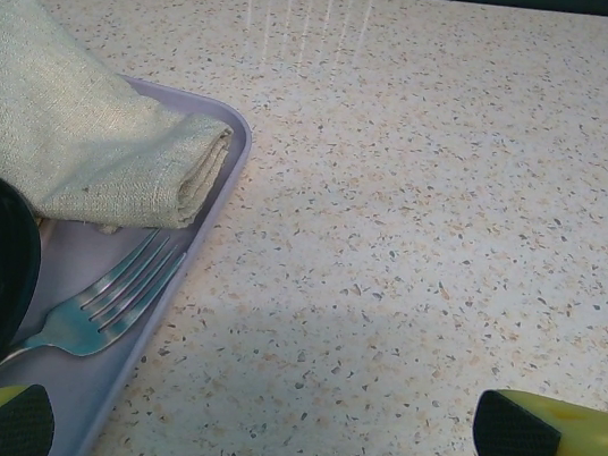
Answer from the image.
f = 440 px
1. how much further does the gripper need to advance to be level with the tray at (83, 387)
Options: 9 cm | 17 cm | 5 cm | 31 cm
5 cm
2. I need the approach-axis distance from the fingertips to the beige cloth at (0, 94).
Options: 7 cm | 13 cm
13 cm
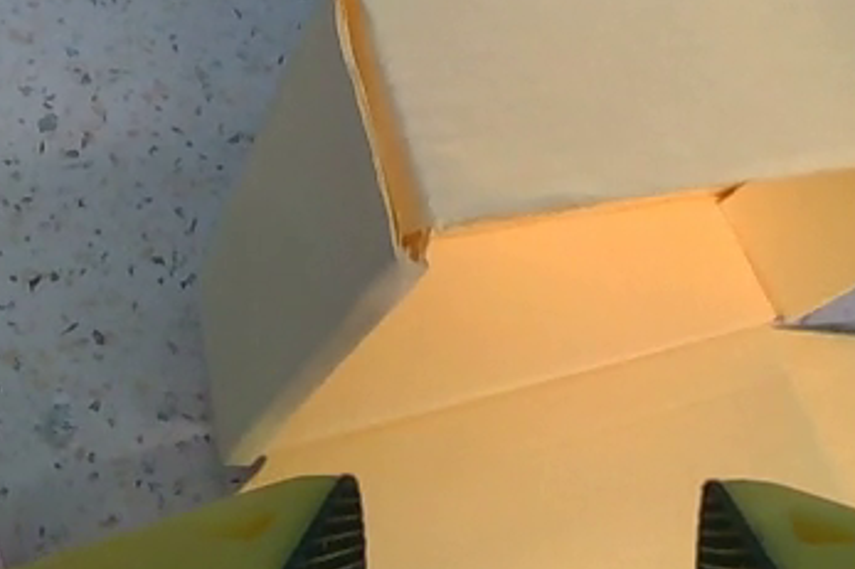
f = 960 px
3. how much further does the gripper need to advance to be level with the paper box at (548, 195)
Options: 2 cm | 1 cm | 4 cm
4 cm
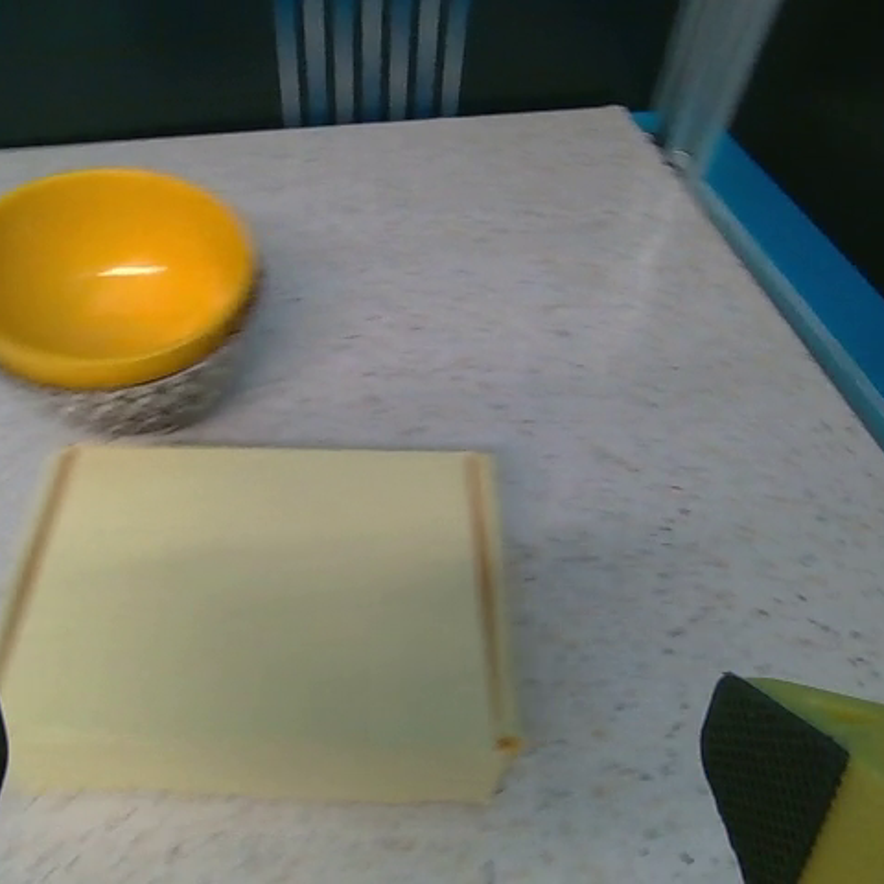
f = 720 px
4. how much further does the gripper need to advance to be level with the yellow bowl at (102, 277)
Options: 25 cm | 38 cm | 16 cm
25 cm
